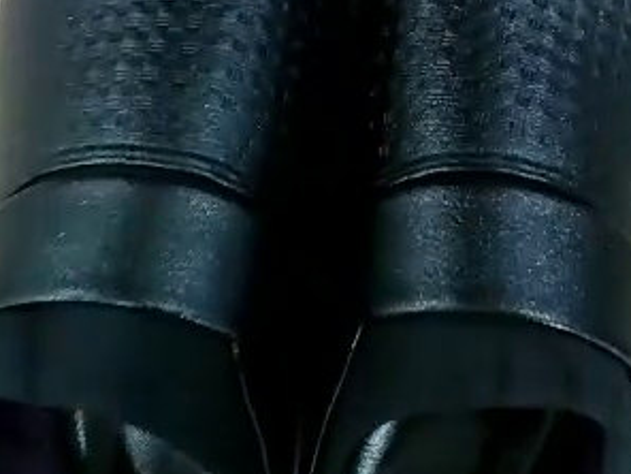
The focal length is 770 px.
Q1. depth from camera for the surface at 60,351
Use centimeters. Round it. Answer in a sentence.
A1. The distance from the camera to the surface at 60,351 is 12 cm.

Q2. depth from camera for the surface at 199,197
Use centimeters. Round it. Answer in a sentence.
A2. The distance from the camera to the surface at 199,197 is 13 cm.

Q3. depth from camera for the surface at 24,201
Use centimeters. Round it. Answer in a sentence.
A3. The distance from the camera to the surface at 24,201 is 13 cm.

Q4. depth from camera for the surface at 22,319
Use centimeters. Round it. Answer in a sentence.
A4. The distance from the camera to the surface at 22,319 is 12 cm.

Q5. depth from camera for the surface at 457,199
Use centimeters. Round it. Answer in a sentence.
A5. The distance from the camera to the surface at 457,199 is 13 cm.

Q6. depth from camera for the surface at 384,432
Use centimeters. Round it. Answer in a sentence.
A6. The distance from the camera to the surface at 384,432 is 12 cm.

